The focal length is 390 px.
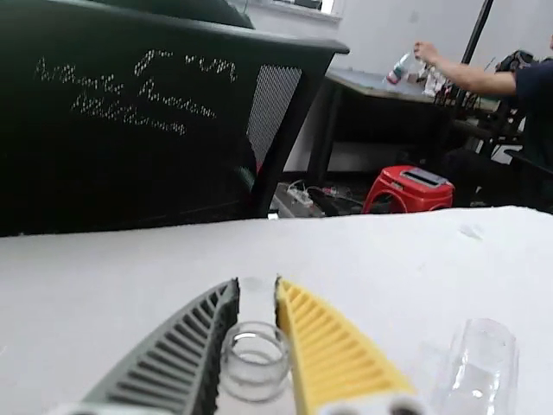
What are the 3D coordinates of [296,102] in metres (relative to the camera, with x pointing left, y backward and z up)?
(-0.032, -0.448, 0.116)

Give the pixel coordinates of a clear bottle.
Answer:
(255,361)

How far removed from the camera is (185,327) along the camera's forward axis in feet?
0.319

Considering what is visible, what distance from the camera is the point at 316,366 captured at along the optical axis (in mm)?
93

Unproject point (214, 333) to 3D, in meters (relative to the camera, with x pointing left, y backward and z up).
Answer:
(0.014, -0.099, -0.033)

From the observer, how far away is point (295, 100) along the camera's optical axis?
1.466 ft

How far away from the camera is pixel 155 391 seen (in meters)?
0.081

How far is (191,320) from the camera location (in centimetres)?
10.0

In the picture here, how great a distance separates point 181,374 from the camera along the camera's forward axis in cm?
8.5

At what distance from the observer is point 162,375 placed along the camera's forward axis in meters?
0.084

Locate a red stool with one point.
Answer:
[408,187]

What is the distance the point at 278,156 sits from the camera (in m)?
0.486
